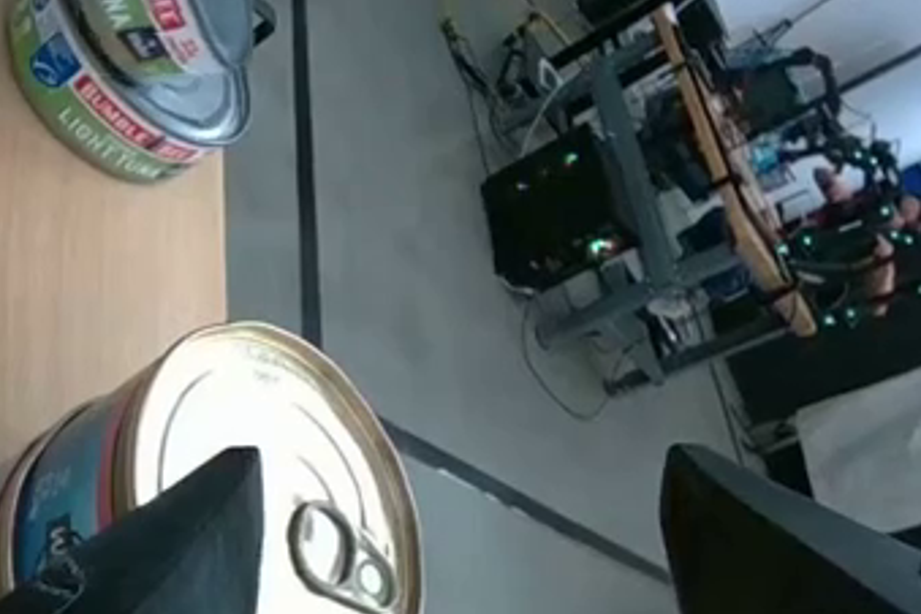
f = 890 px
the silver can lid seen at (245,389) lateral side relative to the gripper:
Left
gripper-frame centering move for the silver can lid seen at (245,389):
4 centimetres to the left / 2 centimetres down
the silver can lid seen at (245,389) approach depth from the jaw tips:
8 centimetres
